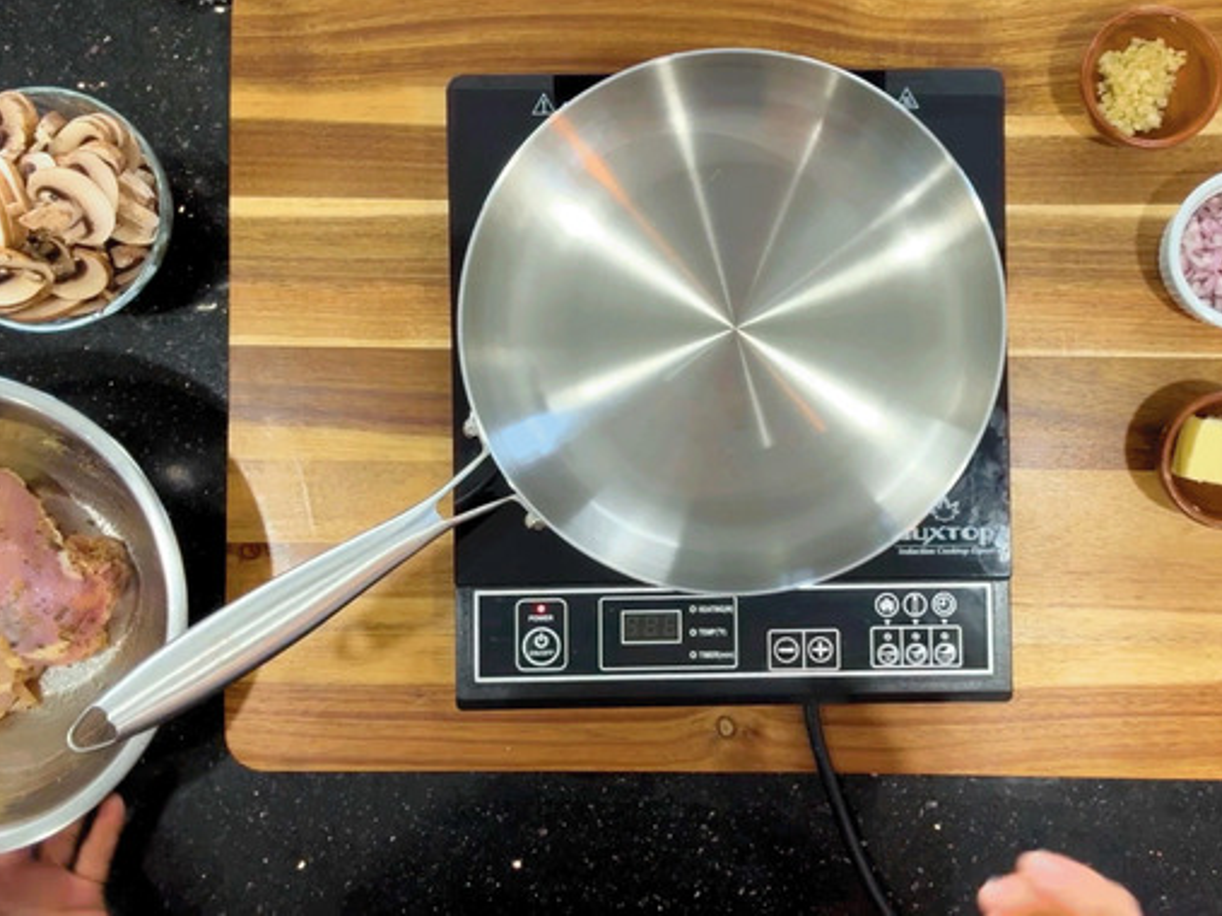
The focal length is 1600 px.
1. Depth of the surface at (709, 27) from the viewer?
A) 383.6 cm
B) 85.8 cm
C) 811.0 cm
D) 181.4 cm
B
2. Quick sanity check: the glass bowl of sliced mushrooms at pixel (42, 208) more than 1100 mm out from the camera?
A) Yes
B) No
B
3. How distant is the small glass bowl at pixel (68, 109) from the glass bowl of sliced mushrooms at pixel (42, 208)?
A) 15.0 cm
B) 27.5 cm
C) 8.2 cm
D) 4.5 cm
C
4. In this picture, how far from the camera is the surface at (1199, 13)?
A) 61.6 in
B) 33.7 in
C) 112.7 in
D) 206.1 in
B
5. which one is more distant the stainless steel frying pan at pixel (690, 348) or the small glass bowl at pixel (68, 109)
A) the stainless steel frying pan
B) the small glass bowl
B
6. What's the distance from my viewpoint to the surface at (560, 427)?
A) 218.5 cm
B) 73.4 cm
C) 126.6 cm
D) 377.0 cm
B
